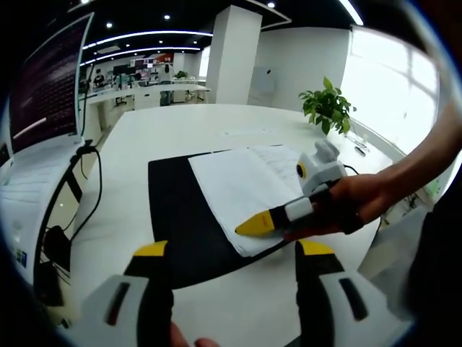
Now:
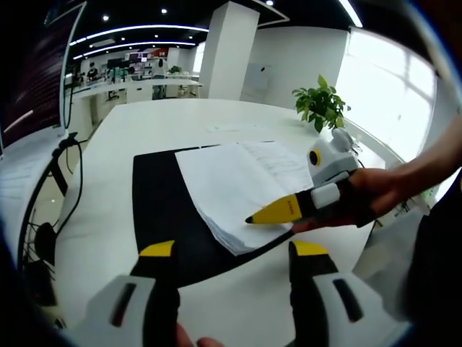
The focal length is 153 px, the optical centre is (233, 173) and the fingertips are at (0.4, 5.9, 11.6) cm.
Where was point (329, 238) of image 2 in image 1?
[335, 238]
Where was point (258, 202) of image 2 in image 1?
[268, 204]
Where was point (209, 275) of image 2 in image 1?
[220, 274]
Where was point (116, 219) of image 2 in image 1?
[132, 222]
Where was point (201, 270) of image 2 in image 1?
[212, 269]
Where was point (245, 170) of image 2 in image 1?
[255, 173]
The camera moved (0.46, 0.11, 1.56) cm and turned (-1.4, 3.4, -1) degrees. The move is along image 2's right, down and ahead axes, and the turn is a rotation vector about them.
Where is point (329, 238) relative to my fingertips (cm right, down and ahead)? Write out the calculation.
In image 1: (335, 238)
Lens distortion: too large to triangulate
Depth by eye ~ 24.1 cm
Right of the camera ~ 19.4 cm
Down from the camera ~ 13.1 cm
From the fingertips = (right, down, depth) - fingertips = (19.4, 13.1, 24.1) - (0.4, 5.9, 11.6) = (19.0, 7.2, 12.5) cm
Would the fingertips close on that exact spot? no
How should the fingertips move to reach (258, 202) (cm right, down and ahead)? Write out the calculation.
In image 1: (268, 204)
Lens distortion: small
With the camera's turn undone = (268, 204) rotated by (1.4, -3.4, 1) degrees = (258, 200)
Parallax in y = 200 - 202 = -2 px, too small to triangulate
Depth by eye ~ 28.4 cm
Right of the camera ~ 4.9 cm
Down from the camera ~ 5.6 cm
From the fingertips = (right, down, depth) - fingertips = (4.9, 5.6, 28.4) - (0.4, 5.9, 11.6) = (4.5, -0.3, 16.8) cm
Would the fingertips close on that exact spot? no
